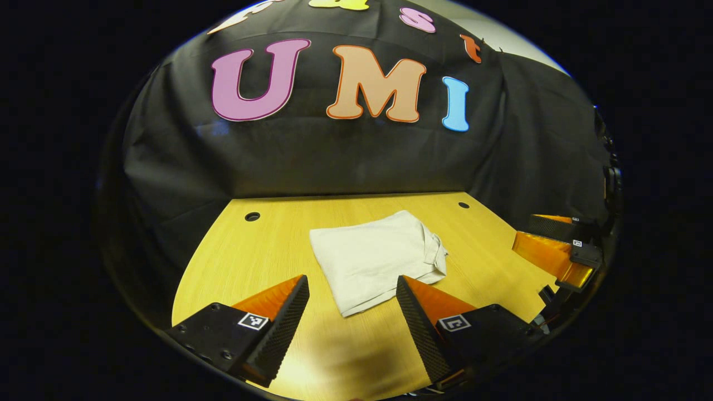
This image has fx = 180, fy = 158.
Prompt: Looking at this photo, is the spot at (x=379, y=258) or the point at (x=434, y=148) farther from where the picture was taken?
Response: The point at (x=434, y=148)

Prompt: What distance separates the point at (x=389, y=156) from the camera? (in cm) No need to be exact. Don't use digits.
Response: Fifty-eight centimetres

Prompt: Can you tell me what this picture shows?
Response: A fisheye view shows an open gripper in front of a folded pale cloth on a table, with colorful letters on a black backdrop behind it and another gripper at the right.

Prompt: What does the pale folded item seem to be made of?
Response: It seems to be made of soft fabric.

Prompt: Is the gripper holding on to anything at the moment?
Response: No, its jaws are open and not holding anything.

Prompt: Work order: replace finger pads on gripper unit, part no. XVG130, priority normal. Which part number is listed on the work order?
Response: XVG130

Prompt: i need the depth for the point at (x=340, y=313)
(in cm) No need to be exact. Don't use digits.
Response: Twenty-eight centimetres

